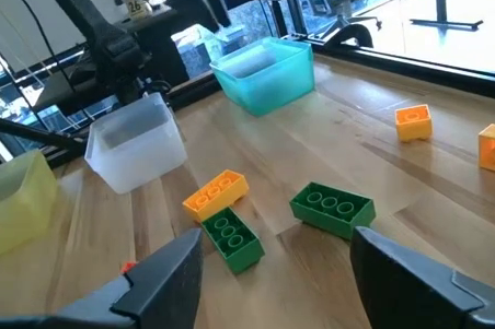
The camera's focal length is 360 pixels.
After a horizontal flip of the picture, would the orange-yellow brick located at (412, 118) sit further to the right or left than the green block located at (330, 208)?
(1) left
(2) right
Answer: 1
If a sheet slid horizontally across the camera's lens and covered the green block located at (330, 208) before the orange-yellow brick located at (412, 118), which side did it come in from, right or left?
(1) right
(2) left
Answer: 2
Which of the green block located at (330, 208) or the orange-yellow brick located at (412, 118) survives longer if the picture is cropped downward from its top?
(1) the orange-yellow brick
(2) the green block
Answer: 2
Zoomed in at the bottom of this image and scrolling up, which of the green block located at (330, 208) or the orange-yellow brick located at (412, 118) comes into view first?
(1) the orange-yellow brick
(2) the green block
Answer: 2
